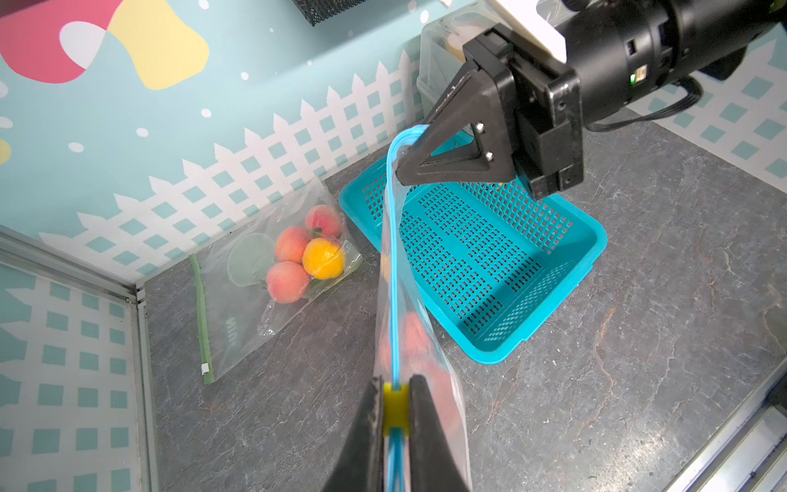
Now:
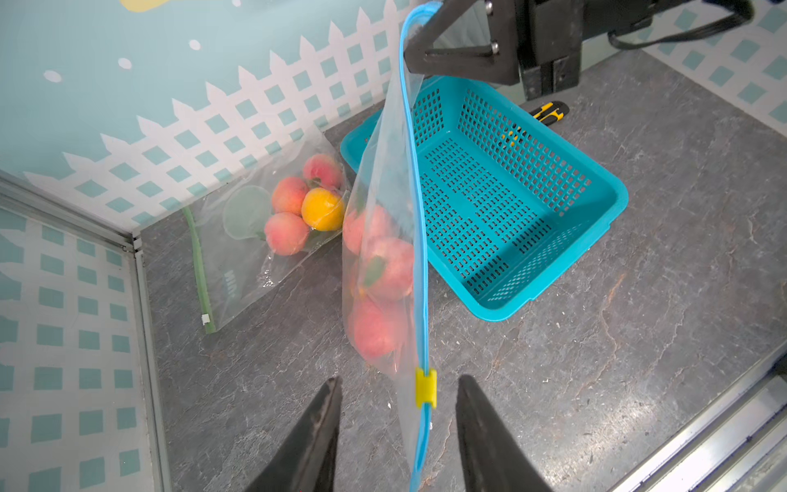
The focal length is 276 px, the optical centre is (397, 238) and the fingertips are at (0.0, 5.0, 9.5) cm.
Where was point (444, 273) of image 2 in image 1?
[439, 315]
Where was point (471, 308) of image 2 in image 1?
[467, 351]
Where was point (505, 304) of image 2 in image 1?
[501, 345]
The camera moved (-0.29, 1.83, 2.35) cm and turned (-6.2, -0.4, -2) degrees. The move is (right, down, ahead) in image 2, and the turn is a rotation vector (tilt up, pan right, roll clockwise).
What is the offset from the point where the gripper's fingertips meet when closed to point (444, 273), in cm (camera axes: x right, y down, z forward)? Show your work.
Match in image 1: (439, 315)
Lens distortion: small, but non-square pixels can throw off triangulation
Estimated depth ≈ 34.1 cm
Right of the camera ≈ 5.9 cm
Down from the camera ≈ 4.0 cm
Offset = (right, down, depth) - fingertips = (5.9, 4.0, 34.1) - (0.0, 5.0, 9.5) = (5.9, -1.0, 24.6) cm
Would the fingertips close on that exact spot? no
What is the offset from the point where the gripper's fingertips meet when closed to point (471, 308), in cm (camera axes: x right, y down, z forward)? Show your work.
Match in image 1: (467, 351)
Lens distortion: small, but non-square pixels can throw off triangulation
Estimated depth ≈ 31.9 cm
Right of the camera ≈ 8.6 cm
Down from the camera ≈ 7.6 cm
Offset = (right, down, depth) - fingertips = (8.6, 7.6, 31.9) - (0.0, 5.0, 9.5) = (8.6, 2.6, 22.4) cm
Would the fingertips close on that exact spot? no
